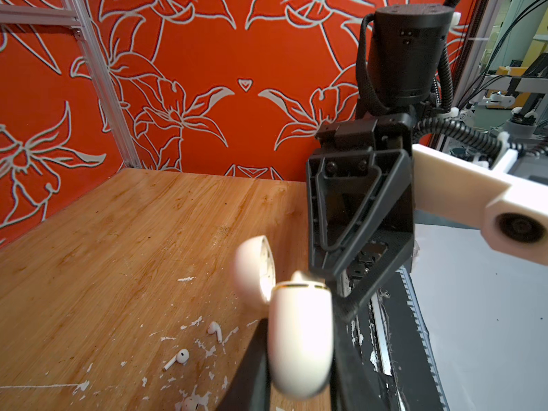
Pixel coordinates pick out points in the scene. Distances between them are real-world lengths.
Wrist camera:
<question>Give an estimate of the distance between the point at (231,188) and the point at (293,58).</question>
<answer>roughly 386mm</answer>
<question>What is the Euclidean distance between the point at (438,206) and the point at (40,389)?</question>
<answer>roughly 506mm</answer>
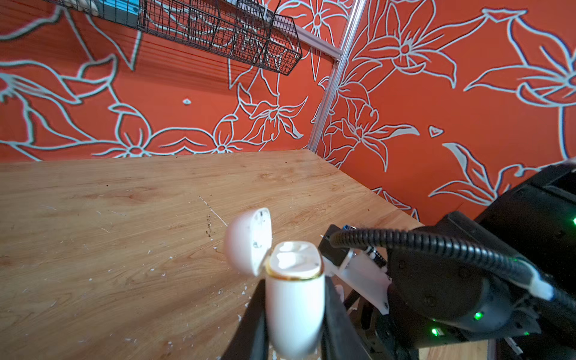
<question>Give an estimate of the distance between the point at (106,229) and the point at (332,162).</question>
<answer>roughly 808mm</answer>
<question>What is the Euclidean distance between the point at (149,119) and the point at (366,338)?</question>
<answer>roughly 606mm</answer>
